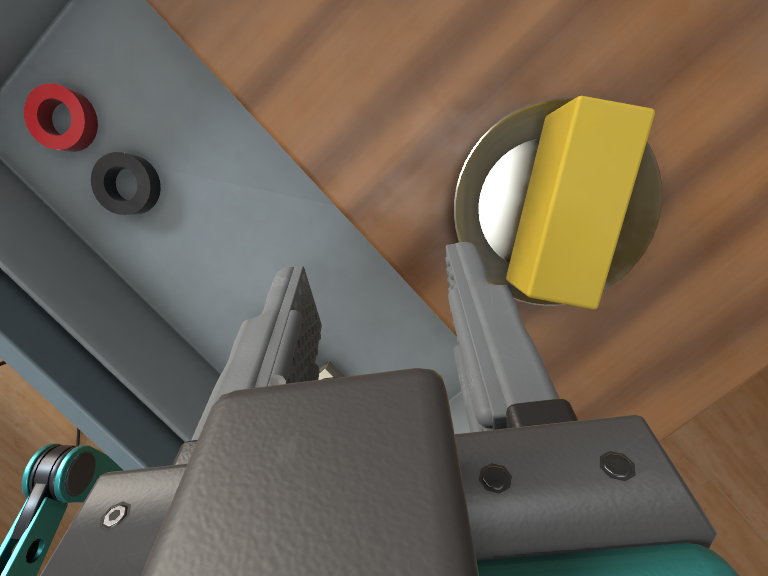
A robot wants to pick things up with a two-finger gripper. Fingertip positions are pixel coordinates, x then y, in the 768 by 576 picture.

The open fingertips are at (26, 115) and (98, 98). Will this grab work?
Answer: Yes

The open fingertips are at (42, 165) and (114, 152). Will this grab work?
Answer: No

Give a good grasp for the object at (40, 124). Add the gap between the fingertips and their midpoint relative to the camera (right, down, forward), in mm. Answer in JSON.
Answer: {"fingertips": [[62, 161], [69, 76]], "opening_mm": 81, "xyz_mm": [-314, -166, 423]}

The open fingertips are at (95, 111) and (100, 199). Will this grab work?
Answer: No

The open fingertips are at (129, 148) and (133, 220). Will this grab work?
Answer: Yes

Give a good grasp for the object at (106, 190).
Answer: [[127, 143], [131, 225]]

